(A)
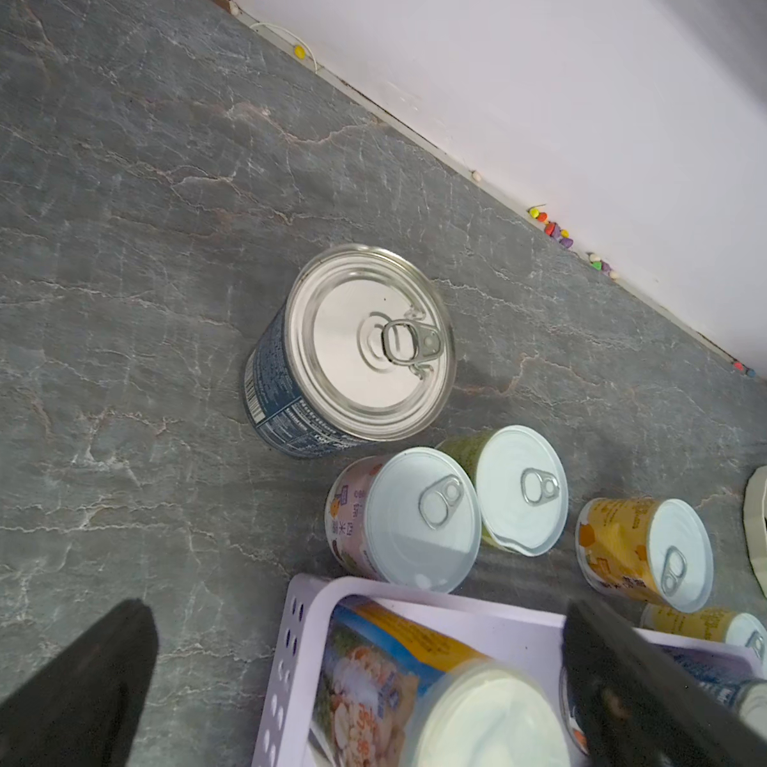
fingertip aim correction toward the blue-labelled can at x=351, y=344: Left 0.000 m, up 0.014 m
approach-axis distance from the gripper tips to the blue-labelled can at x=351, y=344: 0.114 m
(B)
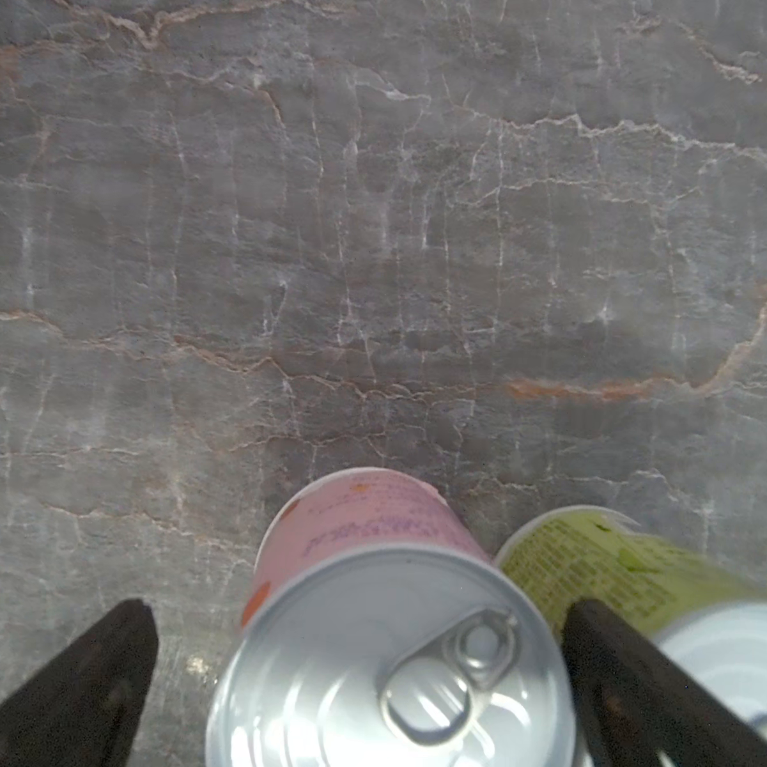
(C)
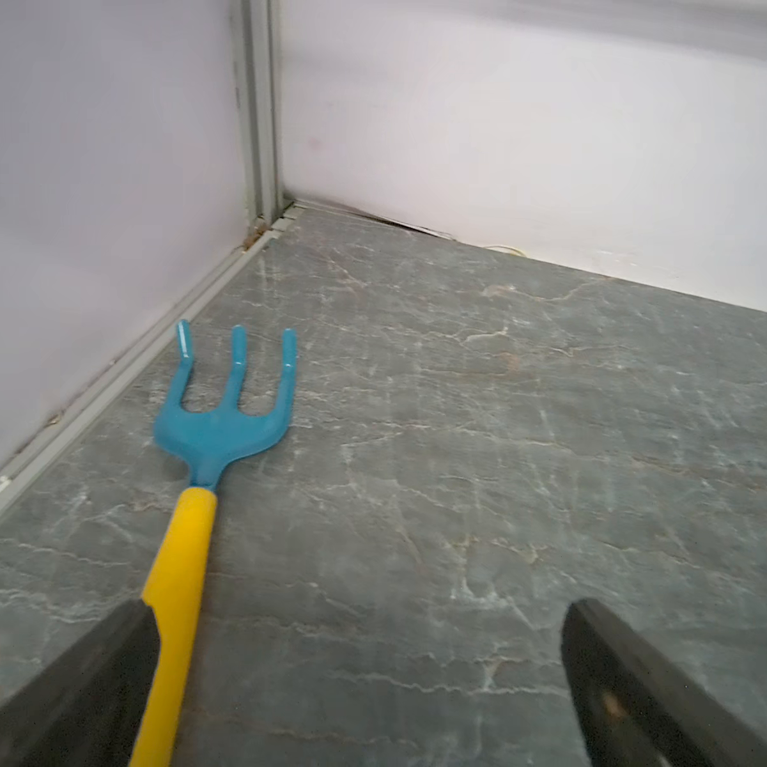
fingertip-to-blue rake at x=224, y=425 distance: 0.157 m
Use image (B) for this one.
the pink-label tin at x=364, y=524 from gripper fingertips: 0.020 m
